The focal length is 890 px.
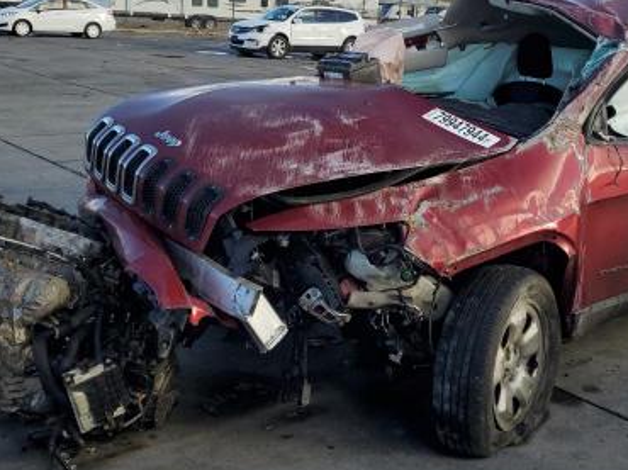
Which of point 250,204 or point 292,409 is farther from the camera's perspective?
point 292,409

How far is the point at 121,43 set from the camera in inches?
1121

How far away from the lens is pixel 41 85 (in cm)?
1542

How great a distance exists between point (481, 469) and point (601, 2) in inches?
92.1

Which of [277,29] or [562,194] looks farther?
[277,29]

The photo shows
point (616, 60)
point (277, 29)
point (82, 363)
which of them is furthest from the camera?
point (277, 29)

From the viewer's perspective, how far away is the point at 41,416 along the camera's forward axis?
3.39 meters

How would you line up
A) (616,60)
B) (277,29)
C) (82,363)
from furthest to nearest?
(277,29) > (616,60) > (82,363)

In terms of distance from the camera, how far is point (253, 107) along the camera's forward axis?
12.0 feet

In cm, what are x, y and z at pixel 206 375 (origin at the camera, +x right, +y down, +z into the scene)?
(-49, 65, 422)

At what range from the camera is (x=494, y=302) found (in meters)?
3.35

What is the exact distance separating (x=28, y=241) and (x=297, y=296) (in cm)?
104

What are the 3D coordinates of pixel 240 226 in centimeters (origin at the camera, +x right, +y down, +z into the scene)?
(-27, -3, 329)

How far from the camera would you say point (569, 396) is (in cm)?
410

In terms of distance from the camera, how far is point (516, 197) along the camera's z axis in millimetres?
3419

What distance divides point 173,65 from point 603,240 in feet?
60.3

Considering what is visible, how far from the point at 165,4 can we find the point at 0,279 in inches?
1775

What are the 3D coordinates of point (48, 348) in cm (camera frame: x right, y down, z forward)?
(-96, 41, 335)

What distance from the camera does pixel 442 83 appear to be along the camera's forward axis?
16.3 ft

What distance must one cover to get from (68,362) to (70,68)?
1636cm

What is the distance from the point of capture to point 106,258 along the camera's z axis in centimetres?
349

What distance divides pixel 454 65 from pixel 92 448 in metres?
2.90

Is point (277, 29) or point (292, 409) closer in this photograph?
point (292, 409)
